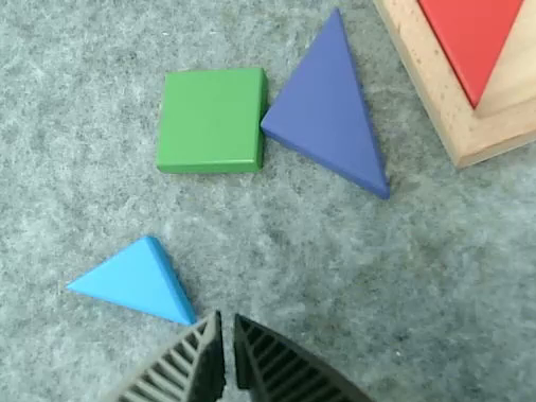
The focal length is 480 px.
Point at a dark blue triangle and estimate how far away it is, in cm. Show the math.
Pixel: (329, 106)
Opposite edges: (264, 133), (365, 102)
Size in pixels = sqrt((365 - 264)^2 + (133 - 102)^2) = 106 px
Physical size: about 3.3 cm
Distance from the camera = focal length * physical size / size in pixels = 480 * 3.3 / 106 = 14.9 cm
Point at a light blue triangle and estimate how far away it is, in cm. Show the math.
Pixel: (135, 280)
Opposite edges: (130, 307), (152, 235)
Size in pixels = sqrt((152 - 130)^2 + (307 - 235)^2) = 75 px
Physical size: about 2.4 cm
Distance from the camera = focal length * physical size / size in pixels = 480 * 2.4 / 75 = 15.4 cm
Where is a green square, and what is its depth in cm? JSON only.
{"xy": [213, 119], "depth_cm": 16.1}
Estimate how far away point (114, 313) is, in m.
0.159
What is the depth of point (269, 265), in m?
0.153
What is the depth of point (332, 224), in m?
0.152
